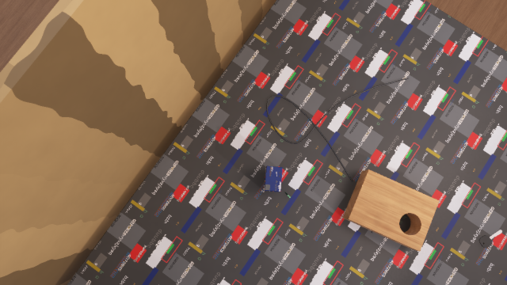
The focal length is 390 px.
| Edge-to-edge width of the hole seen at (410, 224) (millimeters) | 46 mm |
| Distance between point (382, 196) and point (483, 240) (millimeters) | 261 mm |
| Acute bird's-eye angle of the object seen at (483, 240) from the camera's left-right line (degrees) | 32° |
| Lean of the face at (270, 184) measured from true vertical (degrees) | 90° |
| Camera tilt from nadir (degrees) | 8° |
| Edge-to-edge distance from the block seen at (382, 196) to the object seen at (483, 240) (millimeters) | 134 mm |
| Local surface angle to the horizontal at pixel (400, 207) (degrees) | 0° |
